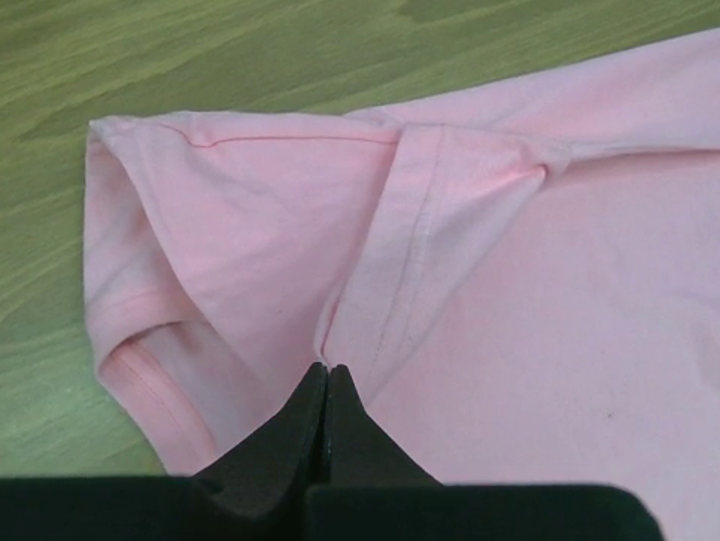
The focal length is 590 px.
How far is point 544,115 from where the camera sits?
30.5 centimetres

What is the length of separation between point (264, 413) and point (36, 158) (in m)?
0.150

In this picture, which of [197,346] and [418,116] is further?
[418,116]

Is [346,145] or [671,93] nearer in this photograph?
[346,145]

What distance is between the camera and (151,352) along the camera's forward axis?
0.817 feet

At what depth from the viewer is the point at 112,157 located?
0.833ft

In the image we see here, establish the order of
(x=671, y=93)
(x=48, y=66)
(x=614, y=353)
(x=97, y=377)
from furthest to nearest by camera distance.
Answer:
(x=671, y=93), (x=614, y=353), (x=48, y=66), (x=97, y=377)

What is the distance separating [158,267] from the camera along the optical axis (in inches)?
9.64

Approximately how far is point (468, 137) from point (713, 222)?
0.526ft

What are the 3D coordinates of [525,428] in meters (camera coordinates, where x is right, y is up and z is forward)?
(0.082, -0.079, 0.286)

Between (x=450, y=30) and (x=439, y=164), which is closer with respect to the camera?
(x=439, y=164)

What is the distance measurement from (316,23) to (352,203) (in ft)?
0.318

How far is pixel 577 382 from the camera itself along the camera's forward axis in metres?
0.296

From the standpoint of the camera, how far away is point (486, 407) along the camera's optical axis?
11.13 inches

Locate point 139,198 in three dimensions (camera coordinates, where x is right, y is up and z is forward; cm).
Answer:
(-9.4, 3.0, 24.9)

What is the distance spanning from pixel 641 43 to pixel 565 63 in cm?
5.2

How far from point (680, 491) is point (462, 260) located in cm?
17.5

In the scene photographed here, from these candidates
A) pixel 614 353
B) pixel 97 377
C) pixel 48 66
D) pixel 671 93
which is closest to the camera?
pixel 97 377

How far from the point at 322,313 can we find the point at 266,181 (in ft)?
0.210

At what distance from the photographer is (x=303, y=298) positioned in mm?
256

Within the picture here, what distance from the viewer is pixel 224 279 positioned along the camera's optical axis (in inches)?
9.69

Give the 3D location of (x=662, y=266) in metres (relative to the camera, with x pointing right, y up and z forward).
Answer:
(0.164, 0.002, 0.317)

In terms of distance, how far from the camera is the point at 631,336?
0.306 m
